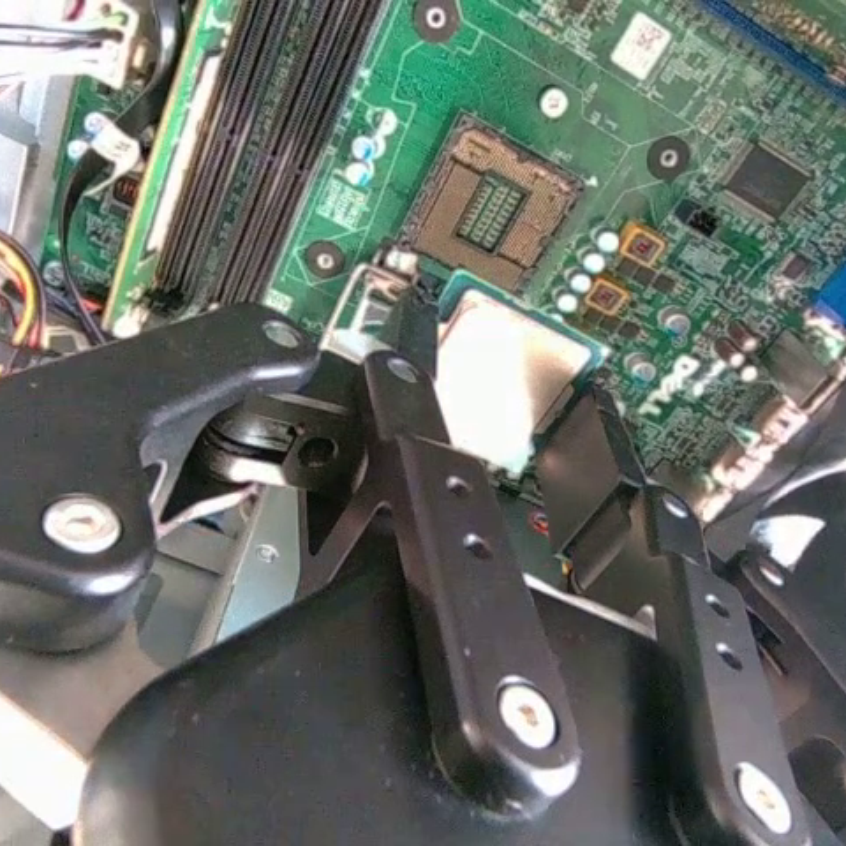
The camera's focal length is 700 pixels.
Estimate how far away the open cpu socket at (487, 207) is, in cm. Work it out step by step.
Physical size ≈ 4.1 cm
Endpoints: (428, 174), (548, 242)
Size in pixels = √((548 − 428)² + (242 − 174)²) = 138 px
Distance from the camera = focal length × physical size / size in pixels = 700 × 4.1 / 138 = 20.8 cm
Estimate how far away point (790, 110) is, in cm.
19.2
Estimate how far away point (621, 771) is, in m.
0.071
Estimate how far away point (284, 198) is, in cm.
20.3
